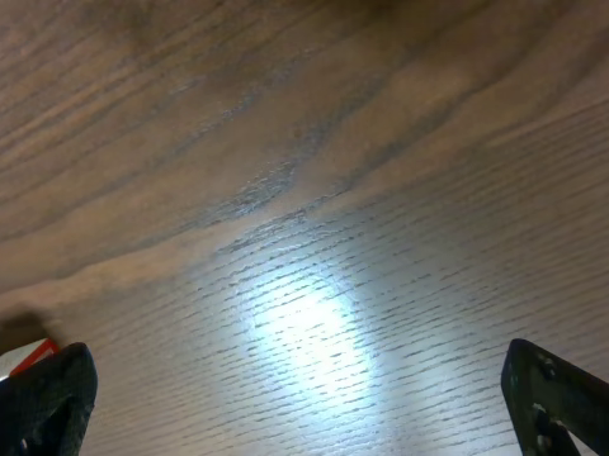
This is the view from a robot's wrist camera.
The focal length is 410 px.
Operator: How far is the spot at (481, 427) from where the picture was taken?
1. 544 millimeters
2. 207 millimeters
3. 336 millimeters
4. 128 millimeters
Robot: 2. 207 millimeters
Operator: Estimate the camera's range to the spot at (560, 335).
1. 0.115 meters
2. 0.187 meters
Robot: 2. 0.187 meters
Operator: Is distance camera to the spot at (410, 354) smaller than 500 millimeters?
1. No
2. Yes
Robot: 2. Yes
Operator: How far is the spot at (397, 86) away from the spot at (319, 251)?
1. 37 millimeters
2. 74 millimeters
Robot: 2. 74 millimeters
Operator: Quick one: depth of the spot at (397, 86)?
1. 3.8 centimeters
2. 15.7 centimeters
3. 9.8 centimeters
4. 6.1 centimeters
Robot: 2. 15.7 centimeters
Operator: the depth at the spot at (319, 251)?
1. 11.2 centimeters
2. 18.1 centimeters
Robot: 2. 18.1 centimeters
